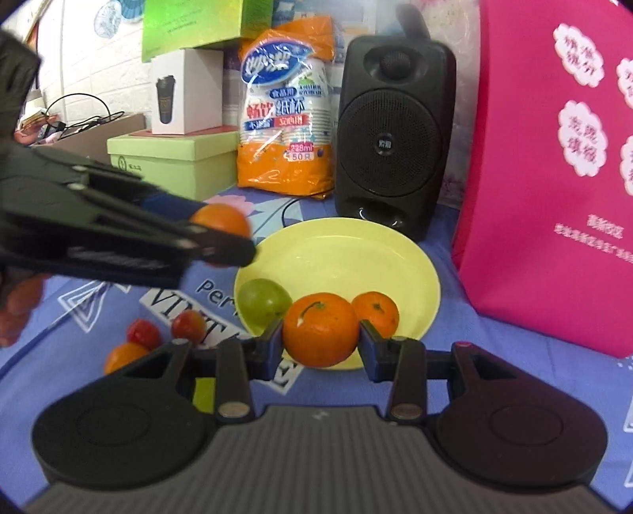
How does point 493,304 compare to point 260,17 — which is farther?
point 260,17

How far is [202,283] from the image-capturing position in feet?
0.92

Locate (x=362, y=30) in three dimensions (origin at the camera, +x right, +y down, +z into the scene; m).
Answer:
(0.064, -0.325, 0.336)

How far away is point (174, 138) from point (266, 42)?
0.20 m

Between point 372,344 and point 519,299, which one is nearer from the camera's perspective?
point 372,344

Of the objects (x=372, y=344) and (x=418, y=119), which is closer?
(x=372, y=344)

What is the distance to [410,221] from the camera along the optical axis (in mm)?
323

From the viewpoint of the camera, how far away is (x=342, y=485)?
3.7cm

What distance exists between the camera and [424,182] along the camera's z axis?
295 mm

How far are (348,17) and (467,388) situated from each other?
0.47 metres

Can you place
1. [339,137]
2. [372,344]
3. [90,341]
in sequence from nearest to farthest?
[372,344] → [90,341] → [339,137]

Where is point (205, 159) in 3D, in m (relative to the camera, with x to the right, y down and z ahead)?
(-0.164, -0.137, 0.393)

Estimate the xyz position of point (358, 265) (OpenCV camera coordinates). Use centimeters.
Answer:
(4.1, 1.3, 30.2)

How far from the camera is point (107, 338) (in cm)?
21.3

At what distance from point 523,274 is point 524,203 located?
63 mm

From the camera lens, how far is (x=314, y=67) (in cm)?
35.8

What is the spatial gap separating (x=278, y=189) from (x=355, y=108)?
0.17 meters

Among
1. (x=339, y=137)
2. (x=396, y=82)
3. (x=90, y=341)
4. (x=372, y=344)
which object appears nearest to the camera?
(x=372, y=344)

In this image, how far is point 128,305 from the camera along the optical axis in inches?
9.77

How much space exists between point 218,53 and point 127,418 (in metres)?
0.55

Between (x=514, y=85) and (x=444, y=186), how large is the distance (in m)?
0.24

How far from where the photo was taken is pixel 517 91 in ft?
0.60

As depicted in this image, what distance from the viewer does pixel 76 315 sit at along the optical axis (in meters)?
0.23
